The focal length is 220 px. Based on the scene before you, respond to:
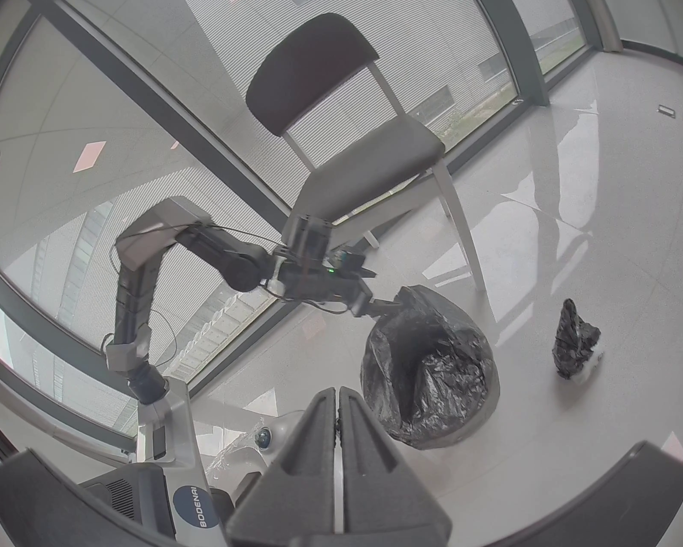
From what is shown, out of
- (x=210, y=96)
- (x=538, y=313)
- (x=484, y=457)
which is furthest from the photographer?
(x=210, y=96)

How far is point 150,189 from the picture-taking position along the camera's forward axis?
0.655 meters

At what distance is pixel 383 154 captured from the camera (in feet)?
1.262

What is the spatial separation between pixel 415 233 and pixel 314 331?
56.8 cm

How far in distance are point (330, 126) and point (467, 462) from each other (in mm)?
1024

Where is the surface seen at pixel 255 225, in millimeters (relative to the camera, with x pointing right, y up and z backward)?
(-356, 198, -871)

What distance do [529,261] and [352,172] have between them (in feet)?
1.748

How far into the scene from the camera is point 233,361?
111.5cm

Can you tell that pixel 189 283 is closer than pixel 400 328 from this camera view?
No

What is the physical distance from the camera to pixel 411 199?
375mm

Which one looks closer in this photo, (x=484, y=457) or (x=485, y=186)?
(x=484, y=457)

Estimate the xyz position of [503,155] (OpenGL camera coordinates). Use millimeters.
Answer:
(719, 518, -781)

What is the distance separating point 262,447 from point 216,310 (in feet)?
2.667

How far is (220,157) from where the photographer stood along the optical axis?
574mm

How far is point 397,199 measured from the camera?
0.380 m

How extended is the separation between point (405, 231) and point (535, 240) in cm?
49.6

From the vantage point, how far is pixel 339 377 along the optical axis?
0.682m

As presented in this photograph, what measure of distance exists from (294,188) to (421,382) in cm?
80.2

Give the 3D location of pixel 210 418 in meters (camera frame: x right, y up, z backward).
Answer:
(-0.697, -0.778, -0.944)

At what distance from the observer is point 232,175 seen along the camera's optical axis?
612mm

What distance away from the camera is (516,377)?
1.281 ft

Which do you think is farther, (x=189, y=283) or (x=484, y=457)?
(x=189, y=283)

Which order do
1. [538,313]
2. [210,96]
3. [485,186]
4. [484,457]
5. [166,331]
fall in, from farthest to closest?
[166,331]
[485,186]
[210,96]
[538,313]
[484,457]
